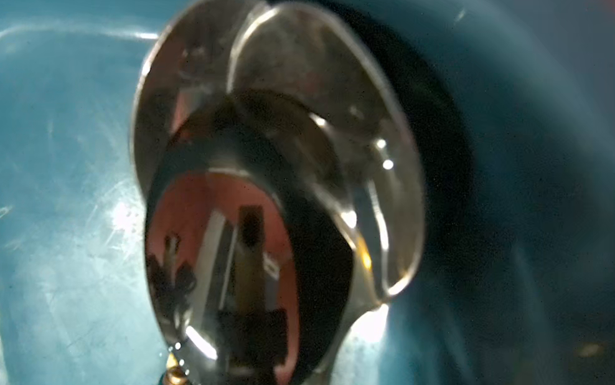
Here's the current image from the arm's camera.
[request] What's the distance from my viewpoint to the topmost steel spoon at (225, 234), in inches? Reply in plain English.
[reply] 3.1 in from the camera.
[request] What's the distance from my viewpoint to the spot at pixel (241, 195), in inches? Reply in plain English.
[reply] 3.0 in from the camera.
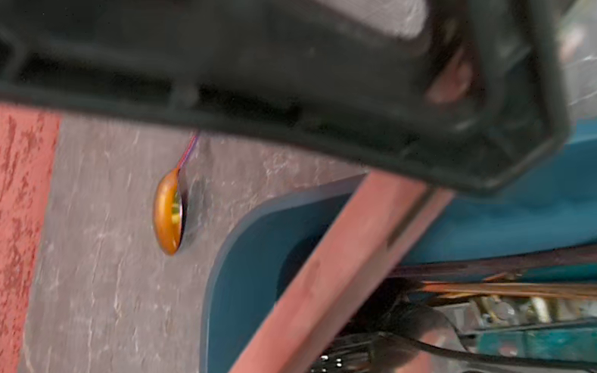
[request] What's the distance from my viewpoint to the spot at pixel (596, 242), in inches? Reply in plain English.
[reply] 7.1 in from the camera.
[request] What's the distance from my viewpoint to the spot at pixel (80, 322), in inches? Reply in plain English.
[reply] 17.3 in from the camera.
